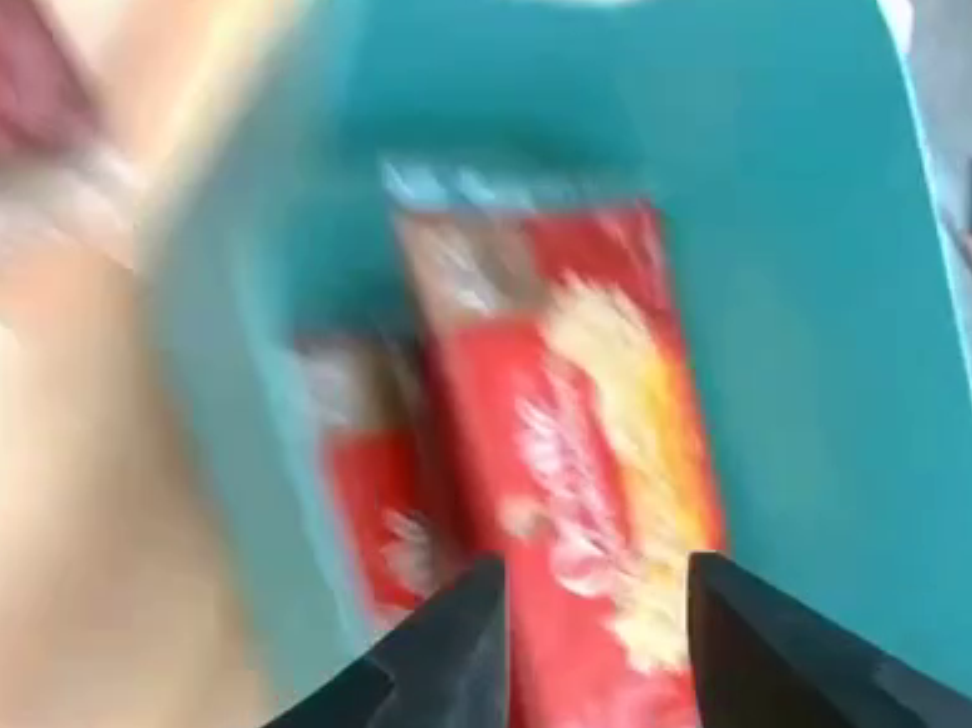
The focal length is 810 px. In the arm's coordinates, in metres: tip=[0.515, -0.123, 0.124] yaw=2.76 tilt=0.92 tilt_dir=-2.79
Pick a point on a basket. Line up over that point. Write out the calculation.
Basket: at (837, 315)
Spot straight below the gripper: (265, 591)
Gap right in the picture ≈ 0.129 m
Gap up in the picture ≈ 0.078 m
Picture right, in the arm's axes = (cos(yaw), sin(yaw)) = (cos(2.76), sin(2.76)) = (-0.928, 0.372)
Picture up, in the arm's axes = (-sin(yaw), cos(yaw)) = (-0.372, -0.928)
Move = gap right × picture right + gap up × picture up = 0.129 × (-0.928, 0.372) + 0.078 × (-0.372, -0.928) = (-0.149, -0.024) m
New position = tip + move = (0.515, -0.123) + (-0.149, -0.024) = (0.366, -0.147) m
Length of the move = √((-0.149)² + (-0.024)²) = 0.151 m
Lined up to begin with (within 0.02 m)? 0.151 ≥ 0.02, so no
